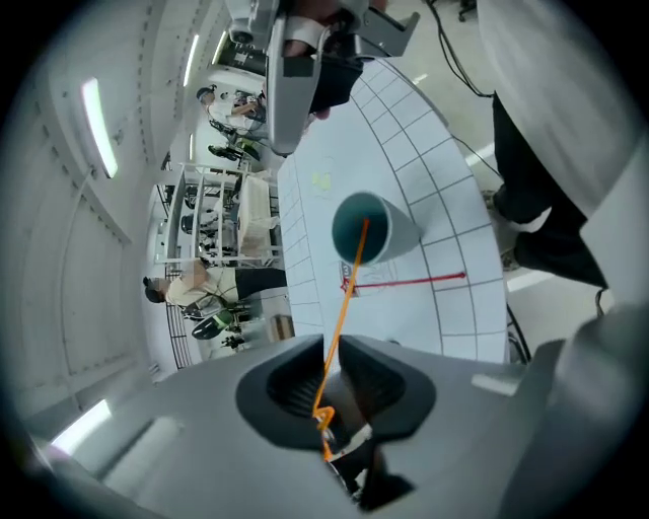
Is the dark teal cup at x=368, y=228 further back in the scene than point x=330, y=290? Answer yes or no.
no
